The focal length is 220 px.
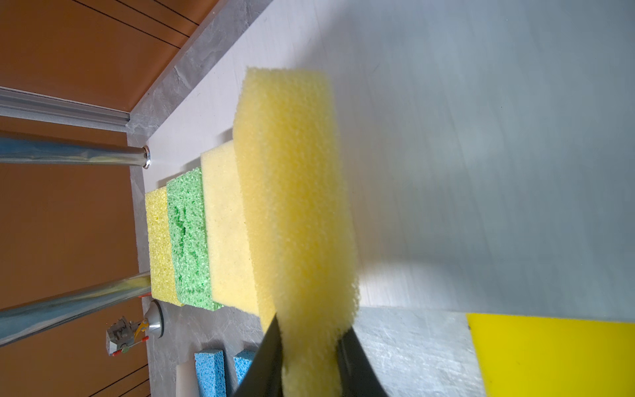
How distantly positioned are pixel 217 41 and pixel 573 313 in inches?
16.01

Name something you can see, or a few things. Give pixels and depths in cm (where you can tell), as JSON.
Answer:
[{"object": "shelf", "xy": [481, 137], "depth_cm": 9.0}, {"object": "pale tan sponge", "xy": [223, 223], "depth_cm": 16.9}, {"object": "yellow sponge", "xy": [295, 192]}]

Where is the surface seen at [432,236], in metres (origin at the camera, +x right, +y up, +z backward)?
(0.056, -0.019, -0.103)

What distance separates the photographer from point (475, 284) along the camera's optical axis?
0.094 m

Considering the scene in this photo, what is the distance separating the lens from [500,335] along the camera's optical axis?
4.67 inches

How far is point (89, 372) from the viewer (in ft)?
1.683

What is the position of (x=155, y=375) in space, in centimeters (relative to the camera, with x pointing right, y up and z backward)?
(-35.9, -39.9, -51.6)

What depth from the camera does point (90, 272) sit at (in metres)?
0.520

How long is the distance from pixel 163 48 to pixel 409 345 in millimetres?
567

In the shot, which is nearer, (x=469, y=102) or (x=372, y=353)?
(x=469, y=102)

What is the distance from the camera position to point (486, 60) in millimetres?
89

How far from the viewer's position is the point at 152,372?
52.7cm

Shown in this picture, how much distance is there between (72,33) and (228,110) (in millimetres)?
398

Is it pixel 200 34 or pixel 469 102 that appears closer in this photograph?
pixel 469 102

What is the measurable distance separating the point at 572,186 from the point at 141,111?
0.665m

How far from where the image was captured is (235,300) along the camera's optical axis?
163mm

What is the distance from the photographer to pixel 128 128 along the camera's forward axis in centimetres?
56.5

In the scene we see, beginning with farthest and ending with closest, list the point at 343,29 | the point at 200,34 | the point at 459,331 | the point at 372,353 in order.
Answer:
1. the point at 200,34
2. the point at 372,353
3. the point at 459,331
4. the point at 343,29
